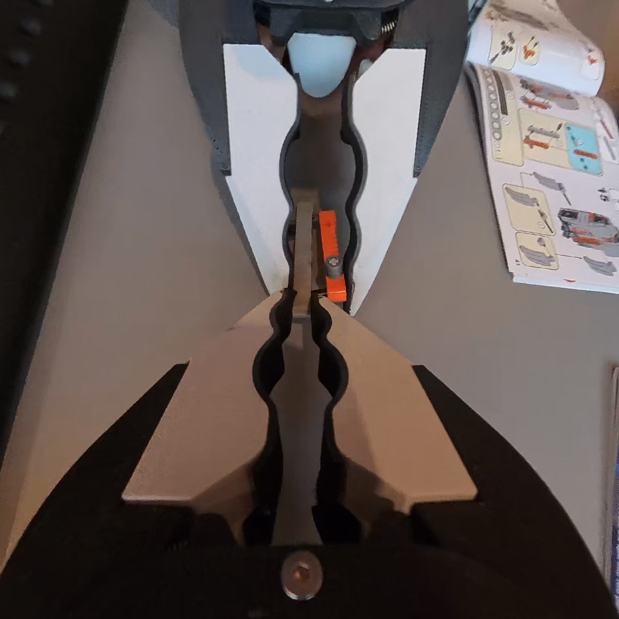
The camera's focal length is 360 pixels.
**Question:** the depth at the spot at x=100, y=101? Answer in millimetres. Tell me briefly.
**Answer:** It's roughly 193 millimeters from the lens.

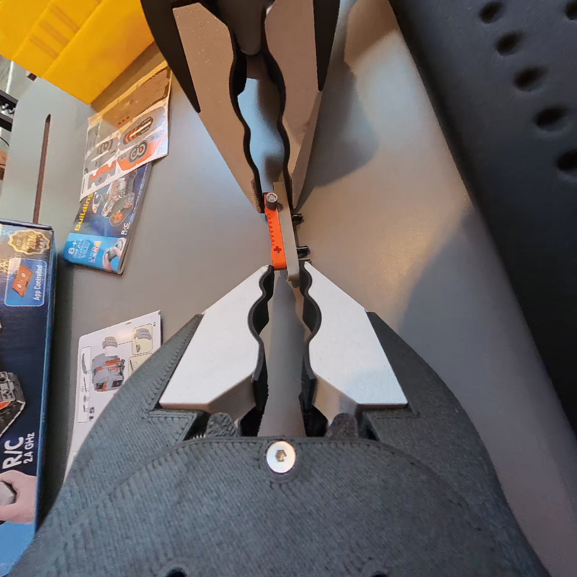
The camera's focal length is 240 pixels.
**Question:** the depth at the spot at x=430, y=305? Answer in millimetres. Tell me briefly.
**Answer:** It's roughly 124 millimeters from the lens.

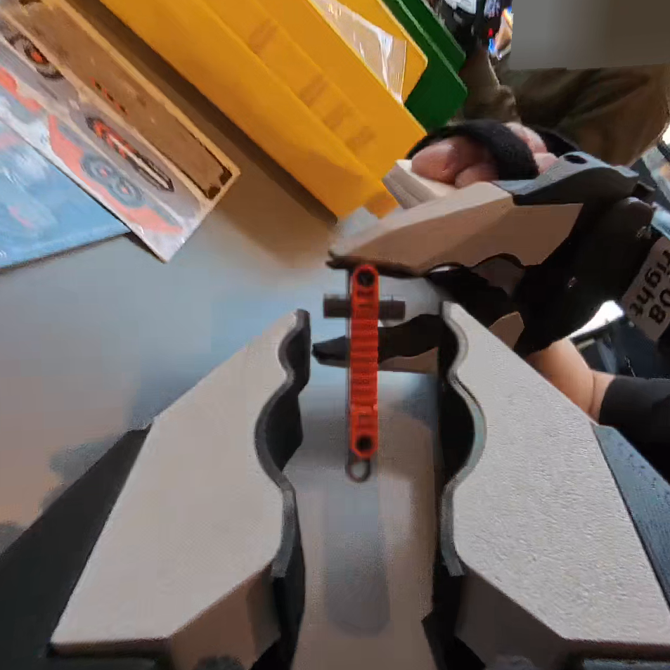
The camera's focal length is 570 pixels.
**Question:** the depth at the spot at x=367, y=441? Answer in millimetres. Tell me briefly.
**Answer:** It's roughly 165 millimeters from the lens.

